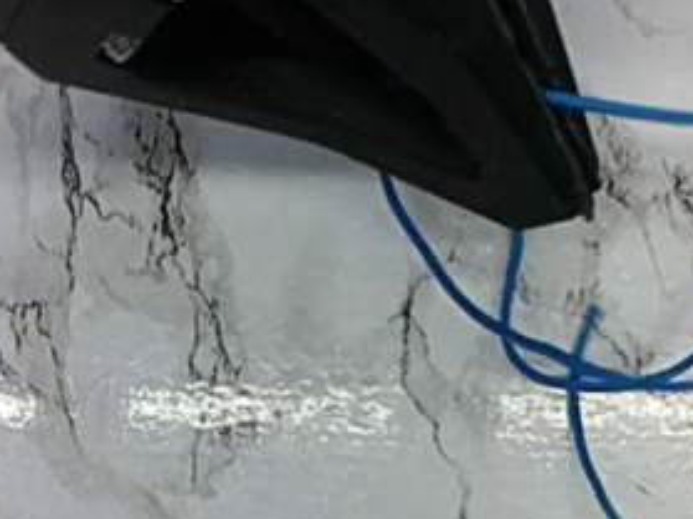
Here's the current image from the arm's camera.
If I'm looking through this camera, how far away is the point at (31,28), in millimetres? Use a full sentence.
The point at (31,28) has a depth from the camera of 106 mm.
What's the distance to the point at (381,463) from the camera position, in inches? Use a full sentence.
The estimated depth of the point at (381,463) from the camera is 6.2 in.
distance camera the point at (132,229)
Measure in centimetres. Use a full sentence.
In this image, the depth of the point at (132,229) is roughly 16.8 cm.
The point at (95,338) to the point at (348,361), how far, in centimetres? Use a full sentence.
The point at (95,338) and the point at (348,361) are 5.1 cm apart.
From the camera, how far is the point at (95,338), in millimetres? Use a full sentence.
In this image, the depth of the point at (95,338) is roughly 166 mm.
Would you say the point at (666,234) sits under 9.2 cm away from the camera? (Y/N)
N
